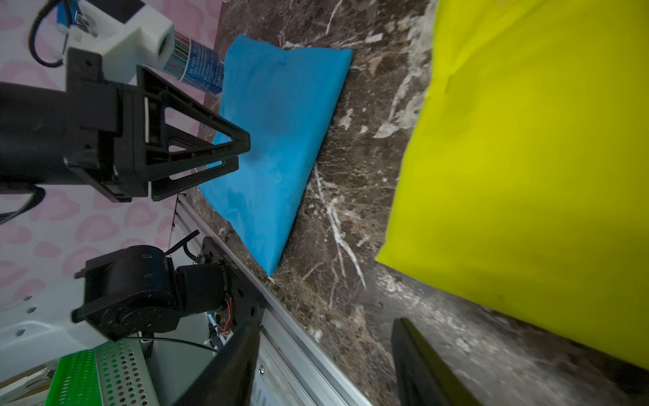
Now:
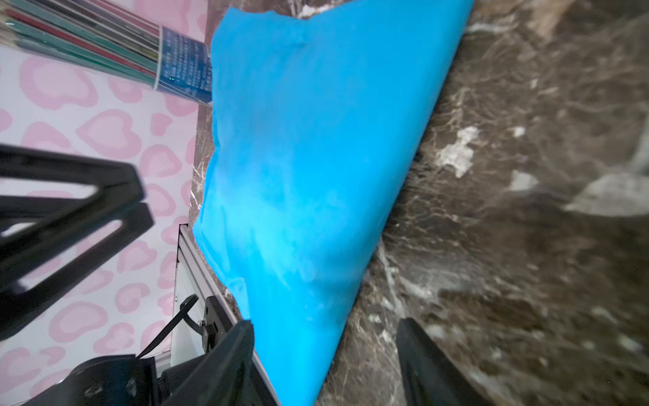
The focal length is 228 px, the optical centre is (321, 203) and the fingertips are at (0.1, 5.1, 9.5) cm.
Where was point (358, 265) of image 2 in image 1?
[304, 170]
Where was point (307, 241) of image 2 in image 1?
[279, 165]
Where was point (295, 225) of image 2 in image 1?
[273, 159]
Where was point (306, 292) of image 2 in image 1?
[277, 192]
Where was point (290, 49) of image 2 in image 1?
[277, 66]
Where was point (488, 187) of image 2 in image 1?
[354, 133]
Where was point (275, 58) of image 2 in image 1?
[268, 70]
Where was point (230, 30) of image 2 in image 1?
[239, 49]
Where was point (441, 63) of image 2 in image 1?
[338, 80]
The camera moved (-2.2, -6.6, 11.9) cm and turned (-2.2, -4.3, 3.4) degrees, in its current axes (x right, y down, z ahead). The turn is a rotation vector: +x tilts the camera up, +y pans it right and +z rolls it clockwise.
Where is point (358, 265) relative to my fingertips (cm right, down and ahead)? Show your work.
Match in image 1: (304, 170)
Lens distortion: small, but non-square pixels can throw off triangulation
Depth ≈ 11.9 cm
Right of the camera ≈ 1.9 cm
Down from the camera ≈ 3.0 cm
Offset = (right, down, depth) - fingertips = (1.9, 3.0, 11.9) - (0.1, 5.1, 9.5) = (1.8, -2.1, 2.4) cm
If I closed now, would that point be between the fingertips? no
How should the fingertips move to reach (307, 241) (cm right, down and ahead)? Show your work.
Match in image 1: (279, 165)
Lens distortion: small, but non-square pixels can throw off triangulation
Depth ≈ 12.7 cm
Right of the camera = (x - centre x) · depth / focal length = (307 - 321) · 12.7 / 228 = -0.8 cm
Down from the camera = (y - centre y) · depth / focal length = (241 - 203) · 12.7 / 228 = 2.1 cm
Offset = (right, down, depth) - fingertips = (-0.8, 2.1, 12.7) - (0.1, 5.1, 9.5) = (-0.9, -3.0, 3.2) cm
If I closed now, would that point be between the fingertips? no
